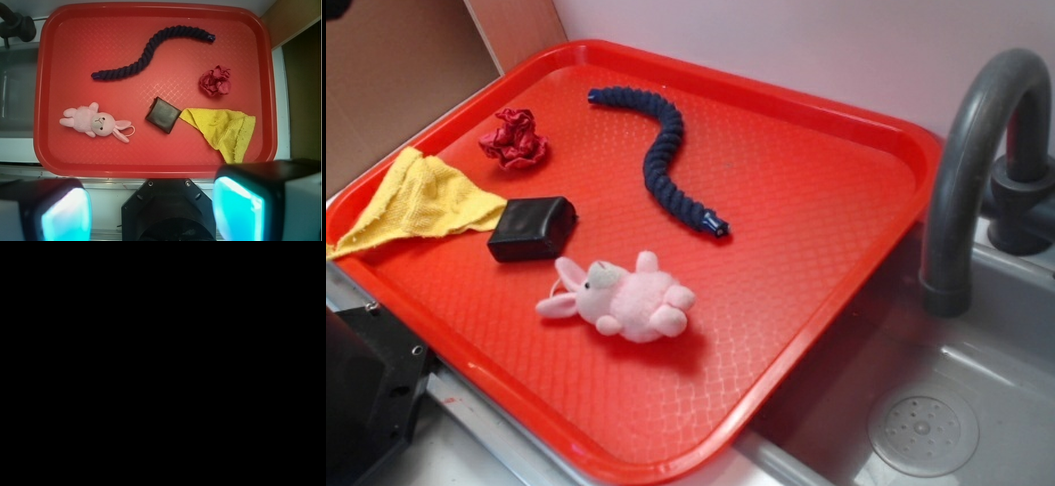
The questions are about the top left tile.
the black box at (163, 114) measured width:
41 millimetres.
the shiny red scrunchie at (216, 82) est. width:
44 millimetres.
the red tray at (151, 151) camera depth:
256 millimetres.
